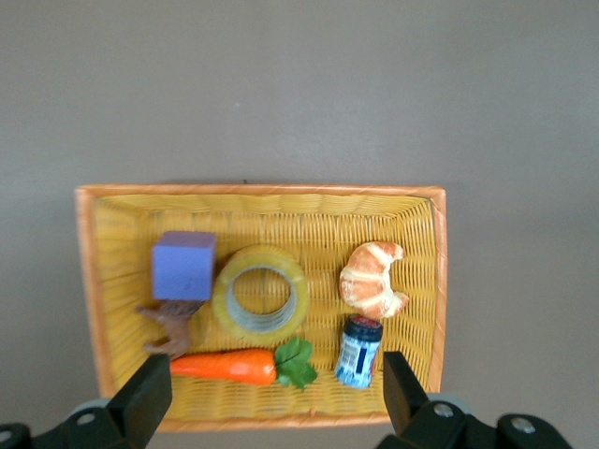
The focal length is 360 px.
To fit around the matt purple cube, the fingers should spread 0.062 m.
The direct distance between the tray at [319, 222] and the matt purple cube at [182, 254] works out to 0.169 m.
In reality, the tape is 0.111 m wide.
